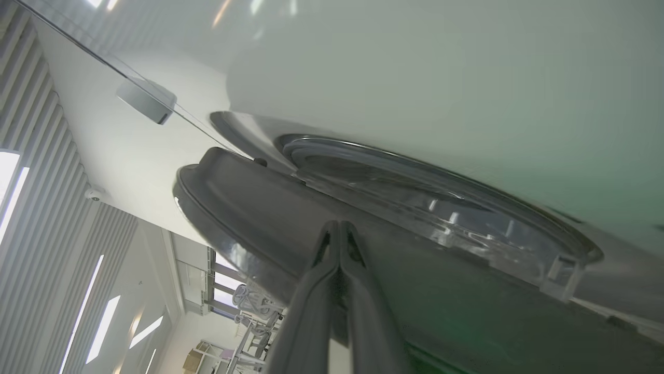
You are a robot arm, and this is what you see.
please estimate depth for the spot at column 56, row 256 roughly 176.0 centimetres
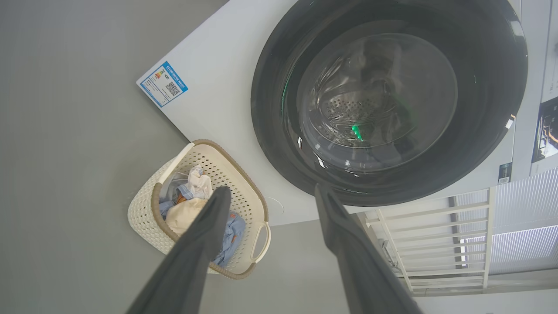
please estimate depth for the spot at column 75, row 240 roughly 32.9 centimetres
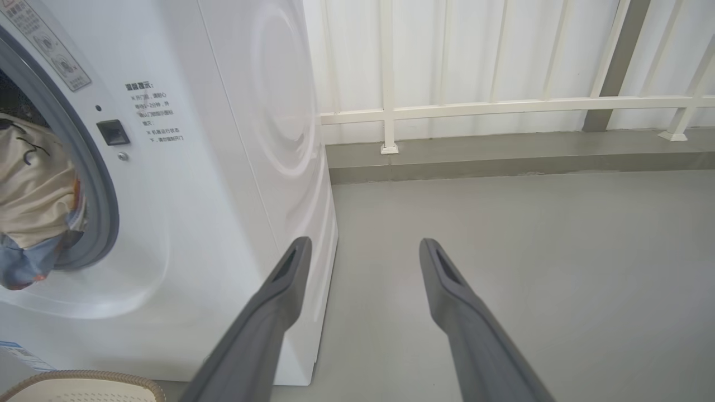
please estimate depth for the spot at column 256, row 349 roughly 6.1 centimetres
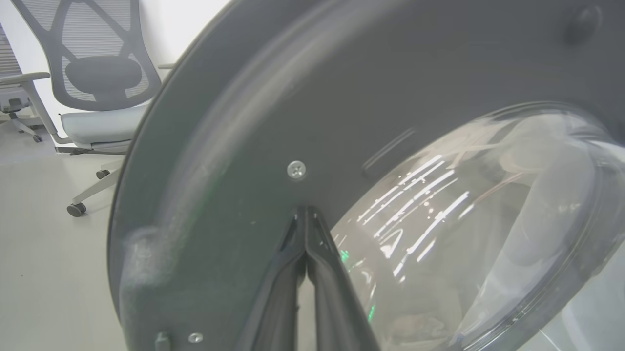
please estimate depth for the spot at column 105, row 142 roughly 81.9 centimetres
